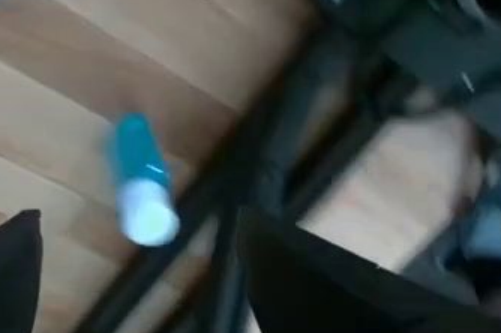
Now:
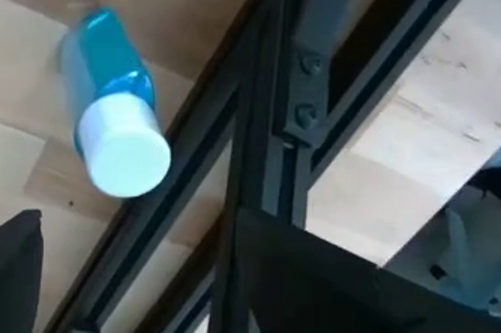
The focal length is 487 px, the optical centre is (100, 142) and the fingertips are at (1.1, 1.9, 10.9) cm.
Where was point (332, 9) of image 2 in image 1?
[288, 138]
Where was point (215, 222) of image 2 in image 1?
[203, 274]
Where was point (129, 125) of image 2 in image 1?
[150, 201]
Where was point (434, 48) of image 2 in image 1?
[373, 166]
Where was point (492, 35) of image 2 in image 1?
[417, 159]
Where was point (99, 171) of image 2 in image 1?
[126, 226]
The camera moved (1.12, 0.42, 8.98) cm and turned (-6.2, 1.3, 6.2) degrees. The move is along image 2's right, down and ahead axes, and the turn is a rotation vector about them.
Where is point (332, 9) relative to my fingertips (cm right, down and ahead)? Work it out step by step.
Same point in image 1: (288, 138)
Lens distortion: small
Corrected for the turn = (288, 138) rotated by (6.2, -1.3, -6.2) degrees = (273, 66)
Parallax in x = 273 - 332 = -59 px
Pixels from centre = 273 - 100 = 173 px
Depth = (focal length · move right - pixels from centre · move ahead) / parallax = (487 · 1.12 - 173 · 8.98) / (-59) = (545.44 - 1553.54) / (-59) = -1008.1 / (-59) = 17.1 cm
Right of the camera = (x - centre x) · depth / focal length = (332 - 100) · 17.1 / 487 = 8.1 cm
Down from the camera = (y - centre y) · depth / focal length = (9 - 142) · 17.1 / 487 = -4.7 cm
From the fingertips = (right, down, depth) - fingertips = (8.1, -4.7, 17.1) - (1.1, 1.9, 10.9) = (7.0, -6.6, 6.2) cm
Is that point where the fingertips would close? no
